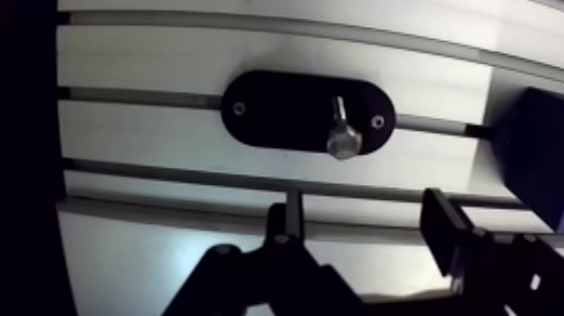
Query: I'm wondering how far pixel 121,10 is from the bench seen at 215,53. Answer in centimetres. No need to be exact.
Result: About 7 cm apart.
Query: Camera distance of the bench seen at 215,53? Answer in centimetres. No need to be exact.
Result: Roughly 24 cm.
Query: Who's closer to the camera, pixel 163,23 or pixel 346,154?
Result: Pixel 346,154 sits closer.
